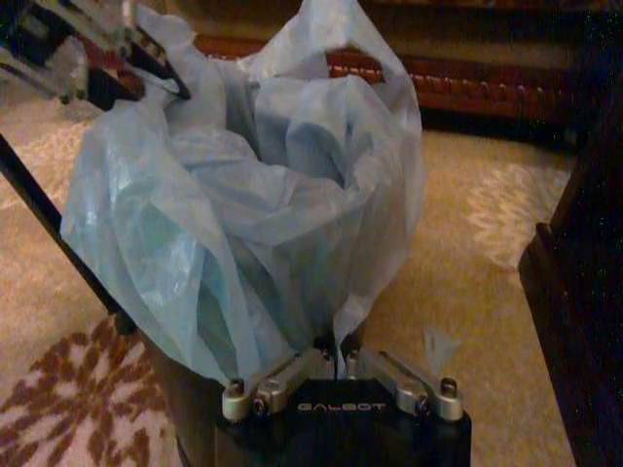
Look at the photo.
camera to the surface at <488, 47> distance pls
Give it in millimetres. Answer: Roughly 706 millimetres.
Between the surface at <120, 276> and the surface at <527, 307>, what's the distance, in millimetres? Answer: I'd say 549 millimetres.
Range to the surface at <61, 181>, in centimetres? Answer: The surface at <61, 181> sits about 70.8 centimetres away.
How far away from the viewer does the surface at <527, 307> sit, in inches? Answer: Somewhere near 19.5 inches.
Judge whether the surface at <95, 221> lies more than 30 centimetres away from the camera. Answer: No.
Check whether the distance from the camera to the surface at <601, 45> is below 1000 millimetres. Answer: Yes.
